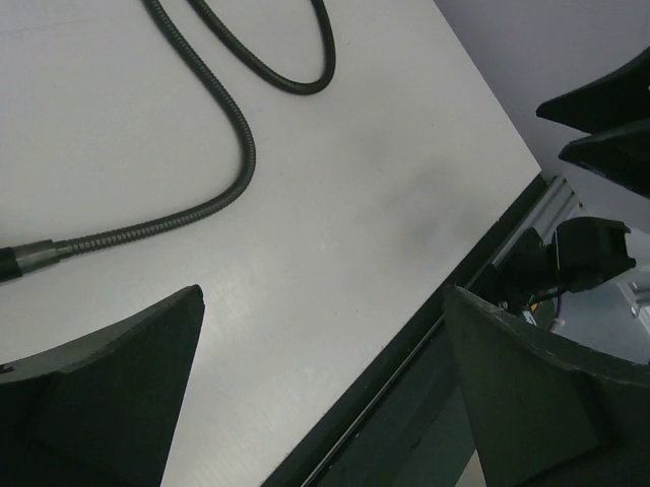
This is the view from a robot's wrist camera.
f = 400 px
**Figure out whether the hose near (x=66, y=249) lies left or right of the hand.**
From what I can see, left.

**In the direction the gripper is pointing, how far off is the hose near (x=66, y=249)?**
Approx. 0.111 m.

